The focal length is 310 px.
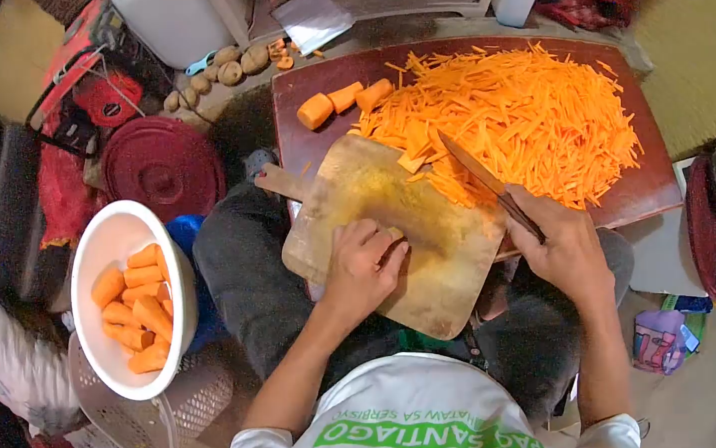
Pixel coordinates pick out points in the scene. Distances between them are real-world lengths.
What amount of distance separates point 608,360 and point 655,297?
84.3 cm

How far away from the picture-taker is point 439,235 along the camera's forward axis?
1.448 ft

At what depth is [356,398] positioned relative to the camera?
0.992 ft

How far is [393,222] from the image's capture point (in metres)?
0.449

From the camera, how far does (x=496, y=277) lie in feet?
1.548

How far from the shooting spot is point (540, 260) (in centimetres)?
28.0

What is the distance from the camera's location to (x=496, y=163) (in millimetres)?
403

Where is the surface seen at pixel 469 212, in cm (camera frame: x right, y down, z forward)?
(16.4, -1.9, 43.7)

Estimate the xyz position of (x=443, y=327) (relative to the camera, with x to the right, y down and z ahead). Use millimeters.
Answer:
(123, 148, 413)

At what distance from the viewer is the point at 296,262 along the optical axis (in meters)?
0.449

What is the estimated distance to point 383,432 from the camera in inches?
9.48

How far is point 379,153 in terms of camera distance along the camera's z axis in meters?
0.464

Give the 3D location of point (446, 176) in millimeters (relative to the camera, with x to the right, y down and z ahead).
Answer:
(128, -72, 434)
